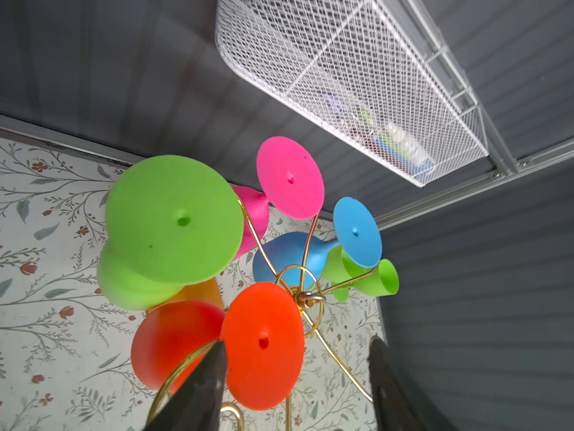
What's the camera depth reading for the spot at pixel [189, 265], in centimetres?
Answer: Approximately 14.1cm
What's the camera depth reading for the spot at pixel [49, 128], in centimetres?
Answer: Approximately 43.0cm
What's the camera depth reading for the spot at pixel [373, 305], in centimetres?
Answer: Approximately 77.8cm
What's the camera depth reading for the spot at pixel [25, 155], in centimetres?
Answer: Approximately 38.0cm
